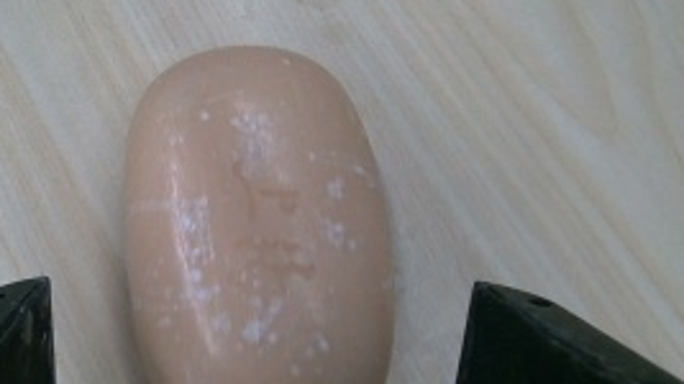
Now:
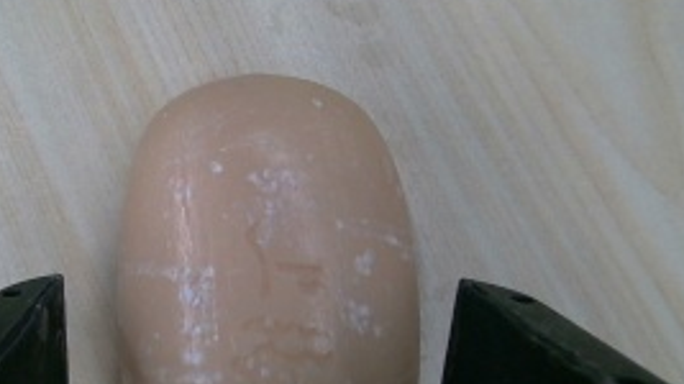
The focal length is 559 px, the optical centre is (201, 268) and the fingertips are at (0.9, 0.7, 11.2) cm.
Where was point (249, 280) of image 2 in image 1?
[237, 206]
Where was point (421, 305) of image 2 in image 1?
[395, 243]
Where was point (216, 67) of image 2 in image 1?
[198, 49]
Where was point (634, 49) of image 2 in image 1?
[559, 17]
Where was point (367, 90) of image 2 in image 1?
[331, 62]
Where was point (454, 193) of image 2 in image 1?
[415, 144]
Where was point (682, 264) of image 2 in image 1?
[623, 196]
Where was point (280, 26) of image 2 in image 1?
[252, 15]
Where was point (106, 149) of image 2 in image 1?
[107, 124]
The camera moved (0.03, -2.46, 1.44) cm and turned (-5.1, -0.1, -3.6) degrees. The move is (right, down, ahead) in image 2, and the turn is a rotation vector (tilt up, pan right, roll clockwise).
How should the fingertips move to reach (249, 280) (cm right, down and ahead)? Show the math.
Same point in image 1: (237, 206)
Lens distortion: small
Corrected for the turn = (237, 206) rotated by (5.1, 0.1, 3.6) degrees = (244, 157)
Parallax in y = 157 - 280 = -123 px
Pixels from centre = 157 - 268 = -111 px
Depth = (focal length * move down - pixels from centre * move ahead) / parallax = (559 * (-2.46) - (-111) * 1.44) / (-123) = (-1375.14 - (-159.84)) / (-123) = -1215.3 / (-123) = 9.9 cm
Right of the camera = (x - centre x) * depth / focal length = (249 - 201) * 9.9 / 559 = 0.9 cm
Down from the camera = (y - centre y) * depth / focal length = (280 - 268) * 9.9 / 559 = 0.2 cm
Offset = (right, down, depth) - fingertips = (0.9, 0.2, 9.9) - (0.9, 0.7, 11.2) = (0.0, -0.5, -1.3) cm
Would the fingertips close on that exact spot? yes
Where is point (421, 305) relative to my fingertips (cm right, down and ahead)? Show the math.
Same point in image 1: (395, 243)
Lens distortion: small
Corrected for the turn = (395, 243) rotated by (5.1, 0.1, 3.6) degrees = (400, 205)
Parallax in y = 205 - 305 = -100 px
Pixels from centre = 205 - 268 = -63 px
Depth = (focal length * move down - pixels from centre * move ahead) / parallax = (559 * (-2.46) - (-63) * 1.44) / (-100) = (-1375.14 - (-90.72)) / (-100) = -1284.42 / (-100) = 12.8 cm
Right of the camera = (x - centre x) * depth / focal length = (421 - 201) * 12.8 / 559 = 5.0 cm
Down from the camera = (y - centre y) * depth / focal length = (305 - 268) * 12.8 / 559 = 0.8 cm
Offset = (right, down, depth) - fingertips = (5.0, 0.8, 12.8) - (0.9, 0.7, 11.2) = (4.1, 0.1, 1.6) cm
Would the fingertips close on that exact spot? maybe
